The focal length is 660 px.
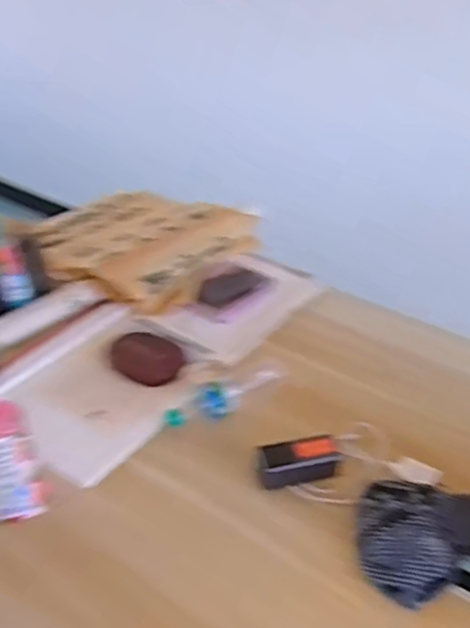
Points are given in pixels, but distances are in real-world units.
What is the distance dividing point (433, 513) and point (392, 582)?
4.44 inches

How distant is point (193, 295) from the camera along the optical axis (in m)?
1.386

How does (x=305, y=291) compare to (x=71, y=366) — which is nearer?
(x=71, y=366)

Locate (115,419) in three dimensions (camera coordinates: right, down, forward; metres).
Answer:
(-0.201, 0.183, 1.141)

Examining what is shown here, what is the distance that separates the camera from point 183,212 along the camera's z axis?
152.7cm

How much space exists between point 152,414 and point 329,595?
425 millimetres

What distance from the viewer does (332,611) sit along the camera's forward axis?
89.7 cm

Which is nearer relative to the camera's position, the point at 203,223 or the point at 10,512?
the point at 10,512

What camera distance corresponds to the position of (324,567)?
36.31 inches

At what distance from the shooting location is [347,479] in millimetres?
1021

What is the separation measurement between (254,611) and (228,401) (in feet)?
1.149

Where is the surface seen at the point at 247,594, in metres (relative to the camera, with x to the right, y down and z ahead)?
(0.018, 0.393, 0.905)

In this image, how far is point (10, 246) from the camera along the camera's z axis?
1.271m

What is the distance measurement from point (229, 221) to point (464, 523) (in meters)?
0.866

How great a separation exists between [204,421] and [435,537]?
16.61 inches

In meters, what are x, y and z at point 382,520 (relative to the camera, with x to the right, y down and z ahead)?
(0.205, 0.287, 0.887)

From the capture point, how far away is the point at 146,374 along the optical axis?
1.216 meters

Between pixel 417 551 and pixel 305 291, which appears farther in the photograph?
pixel 305 291

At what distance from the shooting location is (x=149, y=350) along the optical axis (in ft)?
4.099

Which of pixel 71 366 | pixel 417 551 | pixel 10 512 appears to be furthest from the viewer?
pixel 71 366

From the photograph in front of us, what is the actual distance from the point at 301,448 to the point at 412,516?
19.3 cm

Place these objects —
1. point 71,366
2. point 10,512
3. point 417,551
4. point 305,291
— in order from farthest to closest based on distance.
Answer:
point 305,291
point 71,366
point 10,512
point 417,551

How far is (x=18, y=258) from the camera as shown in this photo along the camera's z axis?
1.295 metres
